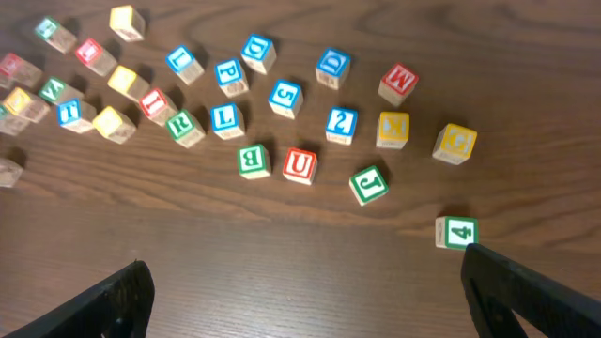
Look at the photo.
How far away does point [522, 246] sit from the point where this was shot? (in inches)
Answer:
12.2
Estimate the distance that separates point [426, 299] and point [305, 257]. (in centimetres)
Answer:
13.1
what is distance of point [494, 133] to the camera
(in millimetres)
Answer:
339
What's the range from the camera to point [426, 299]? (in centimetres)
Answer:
31.1
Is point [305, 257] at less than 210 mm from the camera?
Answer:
no
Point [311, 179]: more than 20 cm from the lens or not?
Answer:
yes
